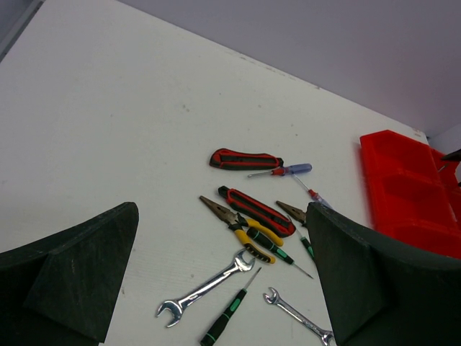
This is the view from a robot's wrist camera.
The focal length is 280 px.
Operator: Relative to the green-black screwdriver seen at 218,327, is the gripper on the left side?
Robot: No.
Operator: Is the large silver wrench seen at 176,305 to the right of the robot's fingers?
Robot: No.
